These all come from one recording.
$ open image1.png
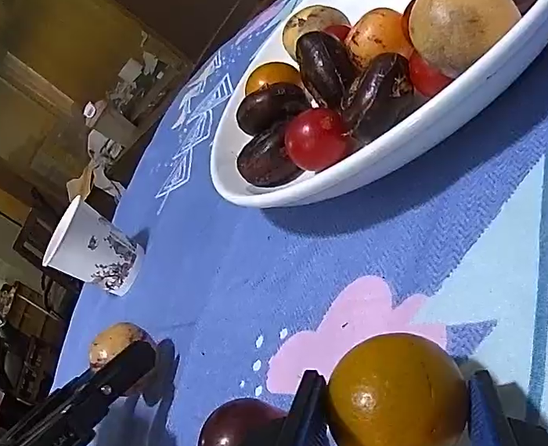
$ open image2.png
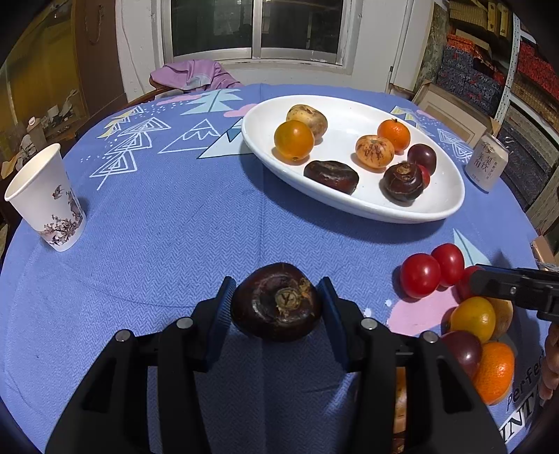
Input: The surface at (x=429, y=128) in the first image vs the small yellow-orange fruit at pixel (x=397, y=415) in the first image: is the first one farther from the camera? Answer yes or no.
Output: Yes.
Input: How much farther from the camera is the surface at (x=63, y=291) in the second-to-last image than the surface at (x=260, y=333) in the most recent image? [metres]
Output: 2.073
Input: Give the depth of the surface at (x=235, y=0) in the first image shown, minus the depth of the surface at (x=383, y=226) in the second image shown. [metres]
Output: 1.253
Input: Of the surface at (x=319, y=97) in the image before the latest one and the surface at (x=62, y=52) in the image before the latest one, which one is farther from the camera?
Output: surface at (x=62, y=52) in the image before the latest one
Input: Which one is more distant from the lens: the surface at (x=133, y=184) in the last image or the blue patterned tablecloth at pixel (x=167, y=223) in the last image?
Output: surface at (x=133, y=184) in the last image
